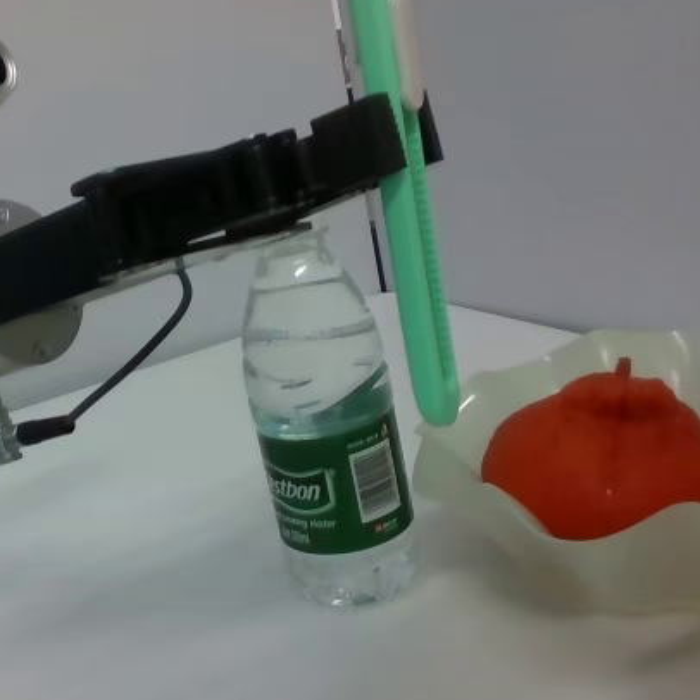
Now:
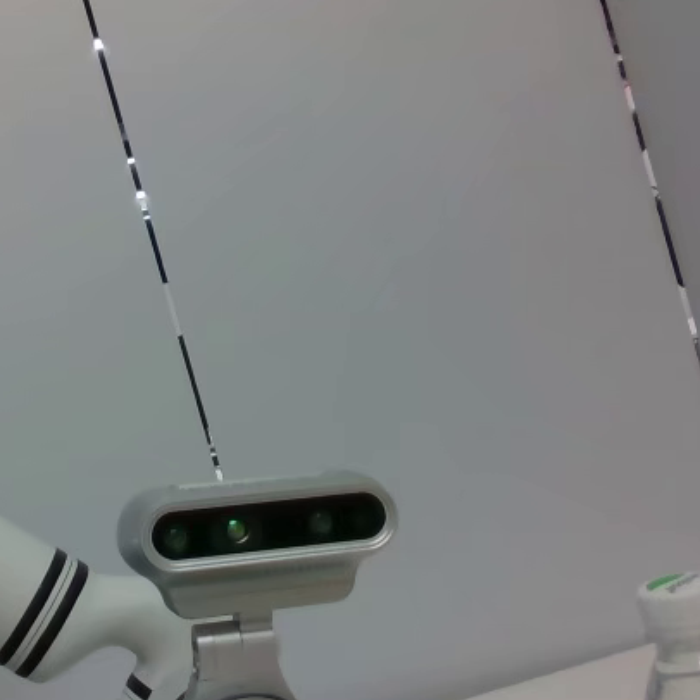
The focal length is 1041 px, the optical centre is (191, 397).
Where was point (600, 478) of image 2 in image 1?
hidden
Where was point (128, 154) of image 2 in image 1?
out of view
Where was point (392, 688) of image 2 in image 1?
[41, 374]
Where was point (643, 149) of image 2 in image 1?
out of view
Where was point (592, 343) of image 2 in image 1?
[241, 26]
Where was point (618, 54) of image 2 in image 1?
out of view
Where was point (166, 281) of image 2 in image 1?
out of view
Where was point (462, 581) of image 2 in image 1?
hidden
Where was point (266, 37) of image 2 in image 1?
out of view
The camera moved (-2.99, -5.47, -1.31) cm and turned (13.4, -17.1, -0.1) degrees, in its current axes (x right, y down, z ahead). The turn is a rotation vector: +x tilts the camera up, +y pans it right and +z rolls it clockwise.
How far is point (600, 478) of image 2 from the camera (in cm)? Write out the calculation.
In image 1: hidden, so can't triangulate
Depth by eye ≈ 85.6 cm
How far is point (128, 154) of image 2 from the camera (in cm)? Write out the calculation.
In image 1: out of view, so can't triangulate
Depth by eye ≈ 81.1 cm
